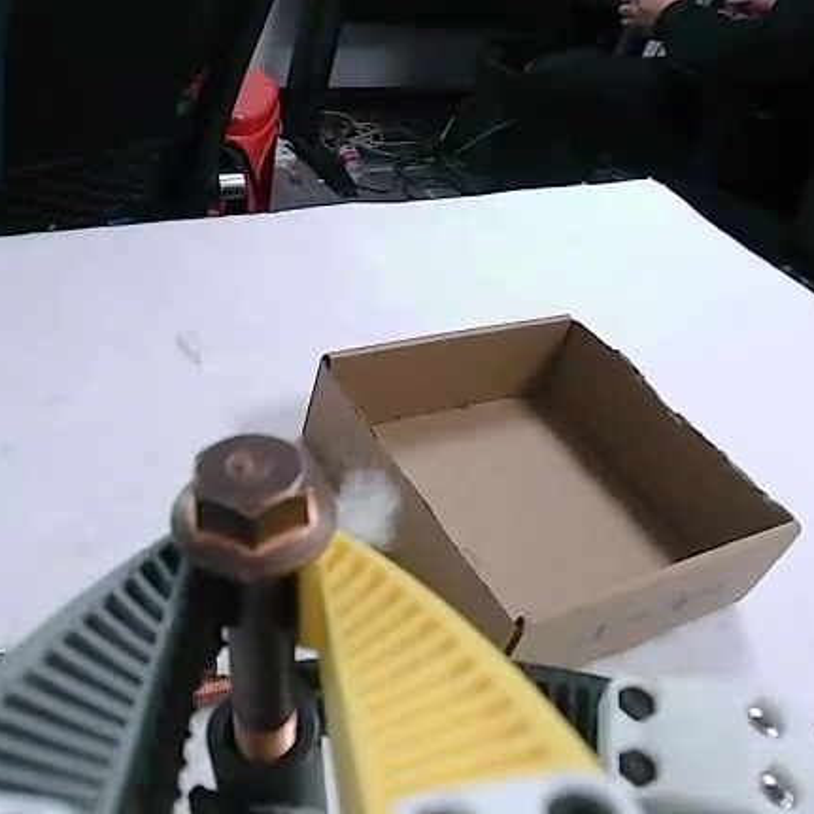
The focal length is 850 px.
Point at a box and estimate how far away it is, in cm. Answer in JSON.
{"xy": [573, 516], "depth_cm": 45.2}
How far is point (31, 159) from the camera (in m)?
0.762
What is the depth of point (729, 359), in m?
0.609
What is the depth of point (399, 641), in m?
0.099
